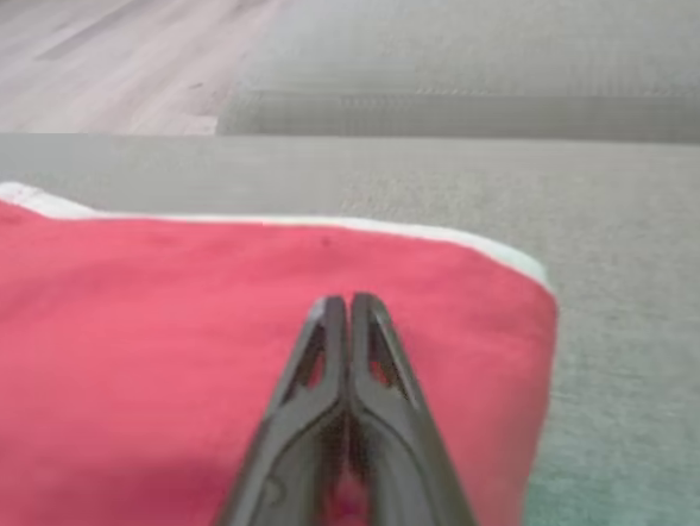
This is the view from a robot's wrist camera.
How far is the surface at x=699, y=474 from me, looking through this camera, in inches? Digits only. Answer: 5.1
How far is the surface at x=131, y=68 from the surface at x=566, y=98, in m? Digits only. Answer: 1.307
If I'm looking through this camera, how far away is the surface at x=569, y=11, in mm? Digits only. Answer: 450
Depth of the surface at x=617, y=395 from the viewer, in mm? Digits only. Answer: 148
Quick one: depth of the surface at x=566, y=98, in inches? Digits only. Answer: 16.0
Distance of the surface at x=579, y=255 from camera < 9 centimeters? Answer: no
